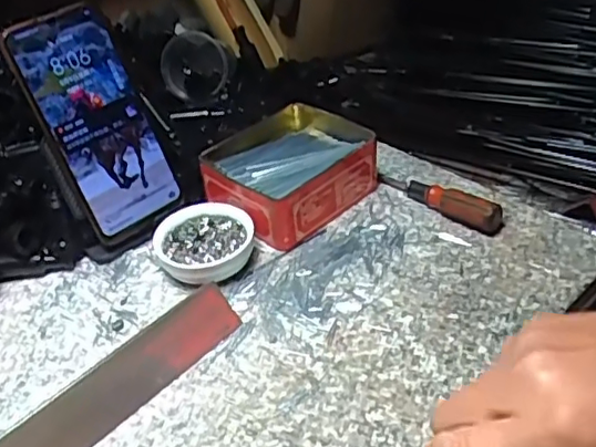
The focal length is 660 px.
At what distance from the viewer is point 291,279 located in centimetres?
47.7

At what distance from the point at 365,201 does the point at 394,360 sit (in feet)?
0.553

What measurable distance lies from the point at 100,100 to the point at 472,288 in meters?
0.300

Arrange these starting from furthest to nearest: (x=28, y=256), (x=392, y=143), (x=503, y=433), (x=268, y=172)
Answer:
(x=392, y=143)
(x=268, y=172)
(x=28, y=256)
(x=503, y=433)

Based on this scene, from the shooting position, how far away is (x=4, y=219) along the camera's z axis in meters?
0.490

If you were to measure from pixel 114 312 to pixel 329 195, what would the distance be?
0.184 metres

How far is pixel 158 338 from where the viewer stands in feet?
1.354

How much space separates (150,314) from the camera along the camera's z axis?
460 mm

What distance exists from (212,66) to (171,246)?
0.289m

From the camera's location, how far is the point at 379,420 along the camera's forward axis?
0.376 m

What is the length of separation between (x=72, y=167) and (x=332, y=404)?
0.828 ft

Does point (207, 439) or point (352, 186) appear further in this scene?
point (352, 186)

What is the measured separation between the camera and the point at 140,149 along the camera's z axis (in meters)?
0.504

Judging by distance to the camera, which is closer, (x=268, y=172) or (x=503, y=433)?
(x=503, y=433)

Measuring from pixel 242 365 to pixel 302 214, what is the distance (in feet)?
0.433

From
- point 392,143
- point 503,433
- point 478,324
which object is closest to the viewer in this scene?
point 503,433

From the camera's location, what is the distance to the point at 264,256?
500 mm

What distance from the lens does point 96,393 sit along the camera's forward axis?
1.256 feet

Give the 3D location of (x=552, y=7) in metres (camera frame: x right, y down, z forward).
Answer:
(0.229, -0.195, 0.588)

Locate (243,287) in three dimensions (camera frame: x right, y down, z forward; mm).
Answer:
(-39, 46, 473)

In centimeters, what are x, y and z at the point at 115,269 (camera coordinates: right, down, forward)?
(-13.9, 3.5, 50.2)

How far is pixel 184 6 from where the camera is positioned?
0.782 metres

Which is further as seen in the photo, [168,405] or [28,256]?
[28,256]
